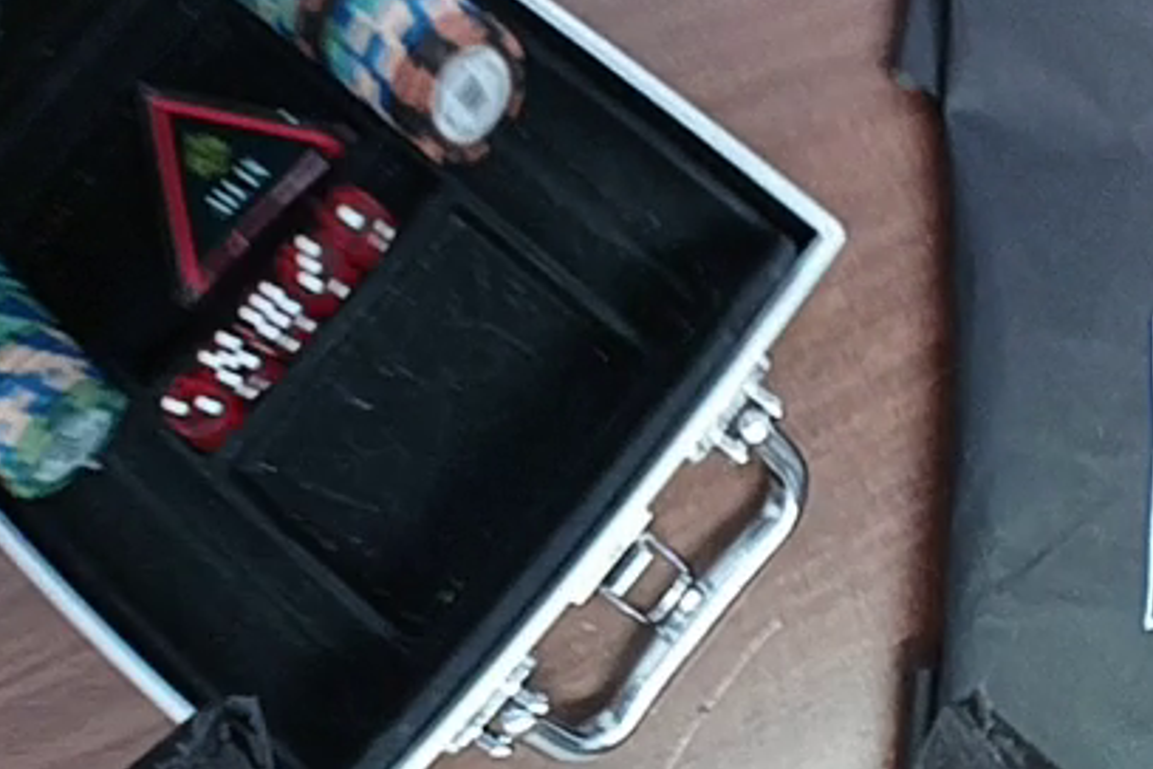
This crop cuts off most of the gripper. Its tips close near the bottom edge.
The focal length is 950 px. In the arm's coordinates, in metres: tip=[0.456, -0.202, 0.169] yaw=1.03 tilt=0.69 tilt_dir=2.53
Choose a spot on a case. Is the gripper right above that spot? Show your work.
Case: at (456, 467)
Spot straight below the gripper: (566, 613)
Gap right in the picture ≈ -0.030 m
Gap up in the picture ≈ 0.039 m
Picture right, in the arm's axes = (cos(yaw), sin(yaw)) = (cos(1.03), sin(1.03)) = (0.515, 0.857)
Picture up, in the arm's axes = (-sin(yaw), cos(yaw)) = (-0.857, 0.515)
Move = gap right × picture right + gap up × picture up = -0.030 × (0.515, 0.857) + 0.039 × (-0.857, 0.515) = (-0.049, -0.006) m
New position = tip + move = (0.456, -0.202) + (-0.049, -0.006) = (0.407, -0.208) m
Length of the move = √((-0.049)² + (-0.006)²) = 0.049 m
Lined up (within 0.02 m)? 0.049 ≥ 0.02, so no
